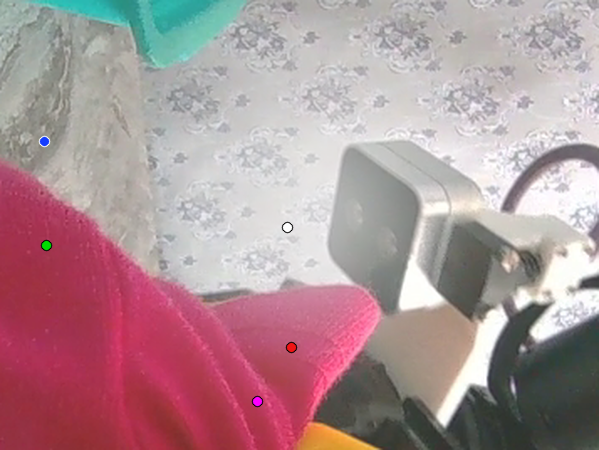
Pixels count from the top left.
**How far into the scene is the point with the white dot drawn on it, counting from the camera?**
~67.7 centimeters

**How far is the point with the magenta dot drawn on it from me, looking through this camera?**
~7.3 centimeters

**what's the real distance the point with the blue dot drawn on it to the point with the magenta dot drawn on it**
~34.9 centimeters

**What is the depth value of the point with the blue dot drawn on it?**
~38.2 centimeters

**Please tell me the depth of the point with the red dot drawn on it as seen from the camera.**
~8.2 centimeters

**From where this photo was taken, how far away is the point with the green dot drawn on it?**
~7.3 centimeters

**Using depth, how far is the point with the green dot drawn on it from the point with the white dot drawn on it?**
~60.4 centimeters

